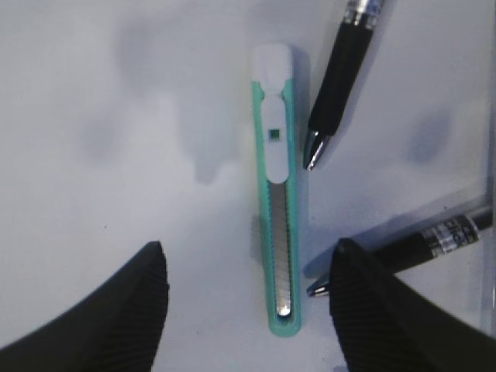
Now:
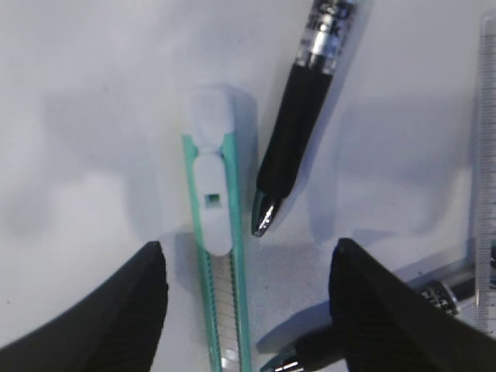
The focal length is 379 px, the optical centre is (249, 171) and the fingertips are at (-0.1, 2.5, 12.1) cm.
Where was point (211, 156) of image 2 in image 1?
[274, 99]
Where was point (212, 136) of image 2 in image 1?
[276, 81]
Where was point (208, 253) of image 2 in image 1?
[268, 182]
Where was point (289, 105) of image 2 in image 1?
[337, 56]
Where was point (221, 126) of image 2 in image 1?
[283, 74]
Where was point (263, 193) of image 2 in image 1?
[314, 132]
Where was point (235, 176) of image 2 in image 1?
[293, 115]
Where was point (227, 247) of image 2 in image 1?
[284, 176]
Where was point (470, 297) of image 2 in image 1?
[488, 227]
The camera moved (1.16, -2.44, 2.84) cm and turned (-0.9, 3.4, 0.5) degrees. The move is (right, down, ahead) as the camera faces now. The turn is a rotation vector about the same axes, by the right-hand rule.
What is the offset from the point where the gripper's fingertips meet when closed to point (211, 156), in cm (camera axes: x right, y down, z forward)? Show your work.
Match in image 1: (274, 99)
Lens distortion: small
Without the rotation = (274, 99) rotated by (0.9, -3.4, -0.5) degrees = (251, 93)
Disparity in y = 93 - 156 = -63 px
Pixels from centre = 93 - 171 = -78 px
Depth = (focal length * move down - pixels from centre * move ahead) / disparity = (379 * (-2.44) - (-78) * 2.84) / (-63) = (-924.76 - (-221.52)) / (-63) = -703.24 / (-63) = 11.2 cm
Right of the camera = (x - centre x) * depth / focal length = (211 - 249) * 11.2 / 379 = -1.1 cm
Down from the camera = (y - centre y) * depth / focal length = (156 - 171) * 11.2 / 379 = -0.4 cm
Offset = (right, down, depth) - fingertips = (-1.1, -0.4, 11.2) - (-0.1, 2.5, 12.1) = (-1.0, -2.9, -0.9) cm
Would closing now pinch that exact spot? no
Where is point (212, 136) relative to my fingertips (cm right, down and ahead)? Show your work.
Match in image 1: (276, 81)
Lens distortion: small
Without the rotation = (276, 81) rotated by (0.9, -3.4, -0.5) degrees = (253, 75)
Disparity in y = 75 - 136 = -61 px
Pixels from centre = 75 - 171 = -96 px
Depth = (focal length * move down - pixels from centre * move ahead) / disparity = (379 * (-2.44) - (-96) * 2.84) / (-61) = (-924.76 - (-272.64)) / (-61) = -652.12 / (-61) = 10.7 cm
Right of the camera = (x - centre x) * depth / focal length = (212 - 249) * 10.7 / 379 = -1.0 cm
Down from the camera = (y - centre y) * depth / focal length = (136 - 171) * 10.7 / 379 = -1.0 cm
Offset = (right, down, depth) - fingertips = (-1.0, -1.0, 10.7) - (-0.1, 2.5, 12.1) = (-0.9, -3.5, -1.4) cm
Would closing now pinch that exact spot? no
